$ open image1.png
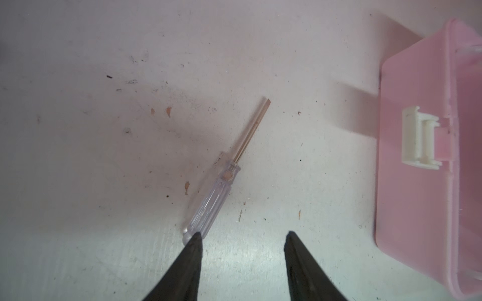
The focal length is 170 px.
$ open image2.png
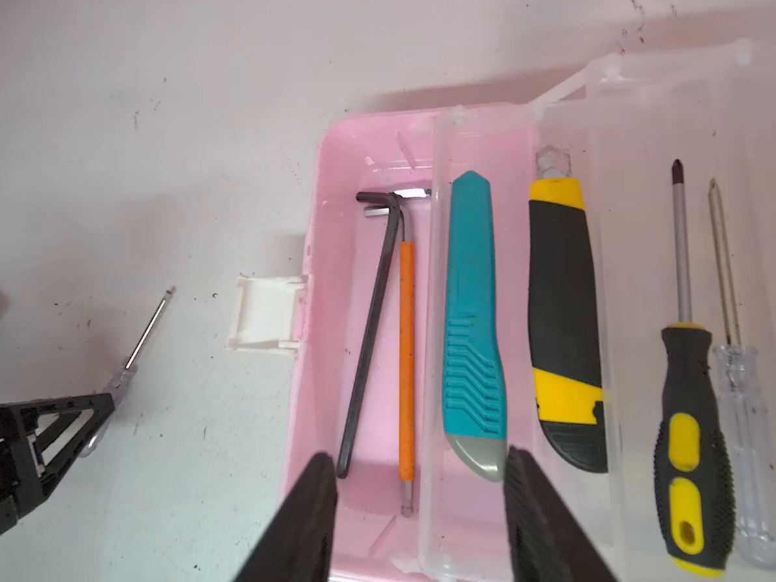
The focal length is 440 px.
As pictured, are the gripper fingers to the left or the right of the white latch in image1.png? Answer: left
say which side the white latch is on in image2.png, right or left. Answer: left
